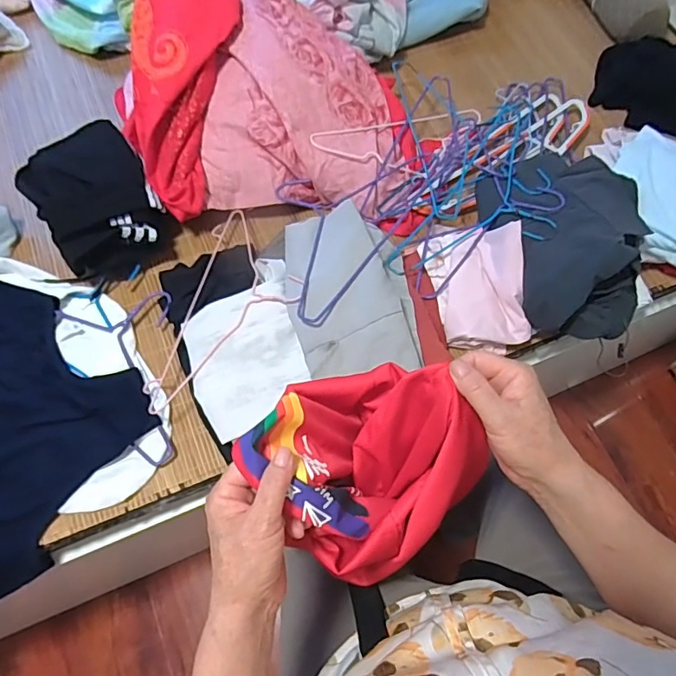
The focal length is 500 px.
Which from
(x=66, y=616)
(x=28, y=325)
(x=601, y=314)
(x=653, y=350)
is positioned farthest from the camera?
(x=653, y=350)

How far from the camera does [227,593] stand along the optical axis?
0.340 metres

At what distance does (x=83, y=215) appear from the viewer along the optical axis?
792 millimetres

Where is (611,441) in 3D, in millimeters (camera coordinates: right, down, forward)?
(644, 246, 1110)

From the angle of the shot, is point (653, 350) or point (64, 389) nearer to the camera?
point (64, 389)

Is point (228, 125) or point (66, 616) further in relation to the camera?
point (66, 616)

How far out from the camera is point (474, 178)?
88.1cm

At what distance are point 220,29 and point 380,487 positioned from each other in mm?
740

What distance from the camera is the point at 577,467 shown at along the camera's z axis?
1.138ft

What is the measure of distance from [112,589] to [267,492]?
0.876 metres

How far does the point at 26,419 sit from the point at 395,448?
0.570 m

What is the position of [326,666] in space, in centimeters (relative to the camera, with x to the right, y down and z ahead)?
(-1.1, 32.7, 46.8)

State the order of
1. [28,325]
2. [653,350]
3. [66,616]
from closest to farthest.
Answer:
1. [28,325]
2. [66,616]
3. [653,350]

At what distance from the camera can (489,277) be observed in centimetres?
77.2

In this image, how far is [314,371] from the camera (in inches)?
26.08

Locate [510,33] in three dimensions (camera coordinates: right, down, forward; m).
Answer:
(0.380, -0.657, 1.131)

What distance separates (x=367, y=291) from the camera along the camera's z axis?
2.275 feet

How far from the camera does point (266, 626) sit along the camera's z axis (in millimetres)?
354

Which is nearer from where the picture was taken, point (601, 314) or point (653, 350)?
point (601, 314)

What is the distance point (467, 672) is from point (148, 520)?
558 millimetres

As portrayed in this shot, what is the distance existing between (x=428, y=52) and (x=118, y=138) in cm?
65.9

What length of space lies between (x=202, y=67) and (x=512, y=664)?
2.871ft

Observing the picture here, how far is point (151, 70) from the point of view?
82.3 cm
